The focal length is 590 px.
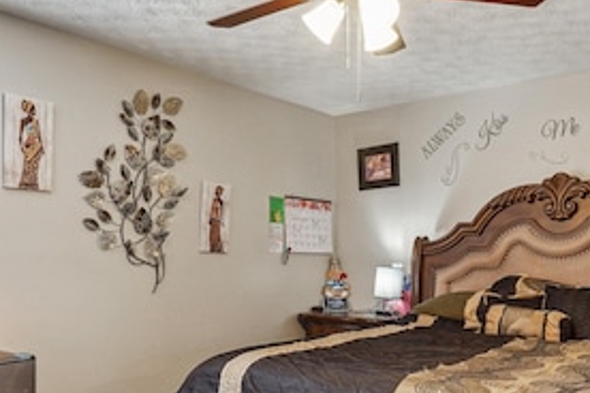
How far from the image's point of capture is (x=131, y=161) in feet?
12.2

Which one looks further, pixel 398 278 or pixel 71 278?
pixel 398 278

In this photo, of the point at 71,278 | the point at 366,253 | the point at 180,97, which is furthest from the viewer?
the point at 366,253

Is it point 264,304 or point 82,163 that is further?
point 264,304

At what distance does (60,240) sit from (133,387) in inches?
38.6

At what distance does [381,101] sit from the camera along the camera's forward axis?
4.76 m

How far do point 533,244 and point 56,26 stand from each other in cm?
311

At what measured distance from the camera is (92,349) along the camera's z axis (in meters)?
3.44

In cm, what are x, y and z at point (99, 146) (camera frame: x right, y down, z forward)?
(-108, -26, 358)

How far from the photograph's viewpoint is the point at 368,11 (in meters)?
2.12

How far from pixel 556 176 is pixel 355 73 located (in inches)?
59.4

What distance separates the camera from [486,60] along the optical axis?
3746 millimetres

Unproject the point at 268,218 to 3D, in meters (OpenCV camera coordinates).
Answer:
(-0.18, 0.19, 4.51)

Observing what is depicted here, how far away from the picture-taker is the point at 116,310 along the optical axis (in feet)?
11.7

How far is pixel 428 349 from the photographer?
2678mm

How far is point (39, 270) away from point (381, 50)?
2131 mm

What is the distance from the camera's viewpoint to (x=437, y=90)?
14.5 feet

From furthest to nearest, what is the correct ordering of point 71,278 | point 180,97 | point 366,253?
point 366,253 → point 180,97 → point 71,278

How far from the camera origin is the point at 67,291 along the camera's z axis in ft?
11.1

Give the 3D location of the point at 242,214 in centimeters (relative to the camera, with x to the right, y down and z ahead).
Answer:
(-35, 15, 432)

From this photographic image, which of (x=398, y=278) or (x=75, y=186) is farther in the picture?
(x=398, y=278)

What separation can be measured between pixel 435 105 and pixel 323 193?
3.81 feet

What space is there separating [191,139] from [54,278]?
1.25 meters
